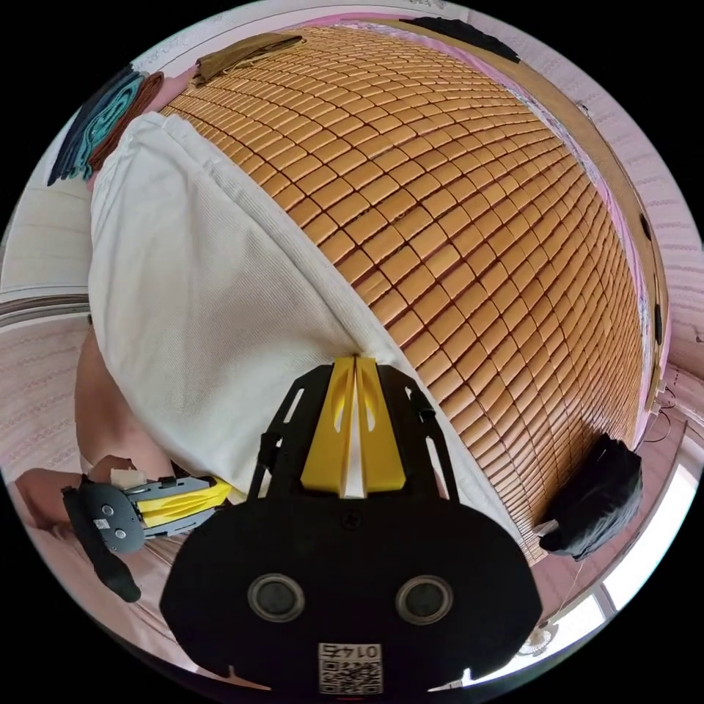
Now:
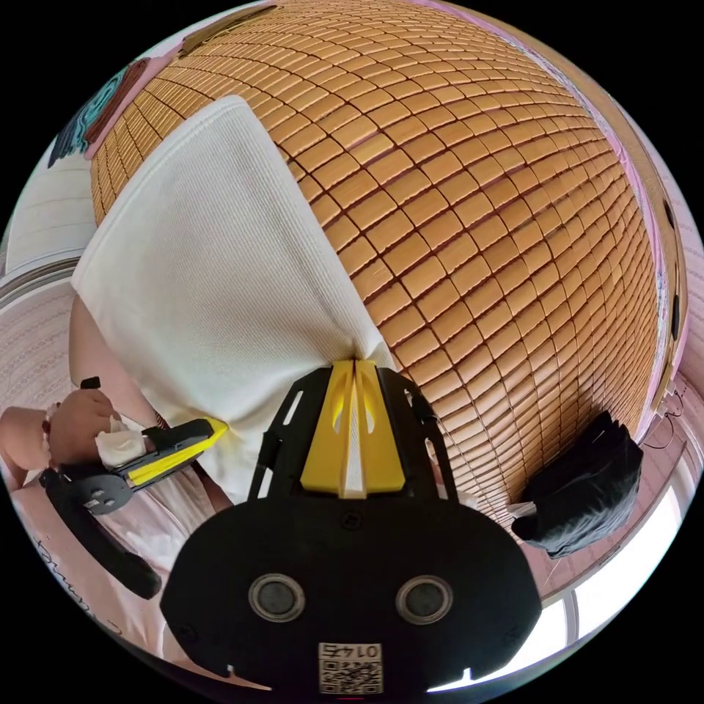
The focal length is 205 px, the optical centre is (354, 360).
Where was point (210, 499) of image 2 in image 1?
hidden
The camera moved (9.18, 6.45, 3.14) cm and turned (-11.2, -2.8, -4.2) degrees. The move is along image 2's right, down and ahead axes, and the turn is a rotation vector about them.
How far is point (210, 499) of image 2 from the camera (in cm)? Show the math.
Match in image 1: hidden, so can't triangulate
Estimated depth ≈ 30.8 cm
